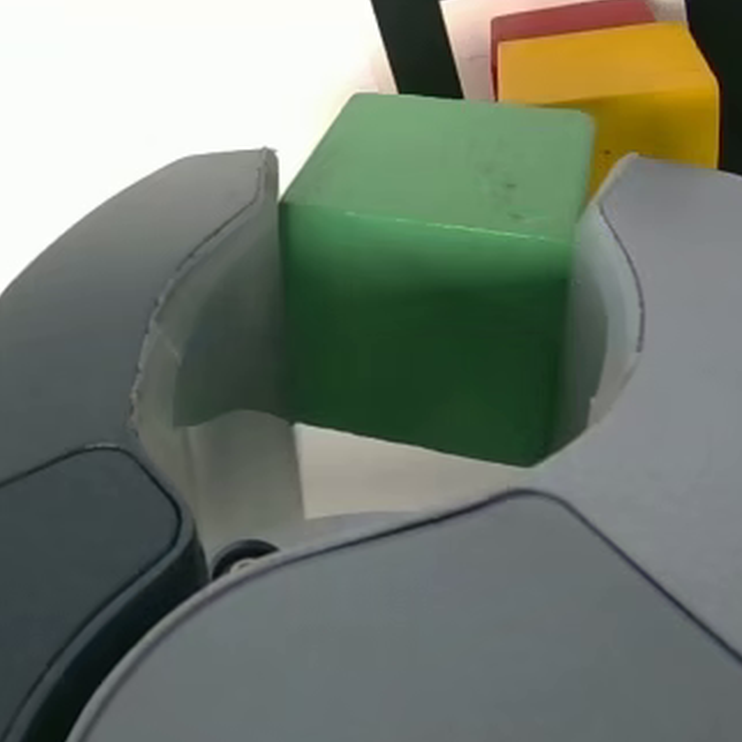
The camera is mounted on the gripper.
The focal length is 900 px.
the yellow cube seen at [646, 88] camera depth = 17.1 cm
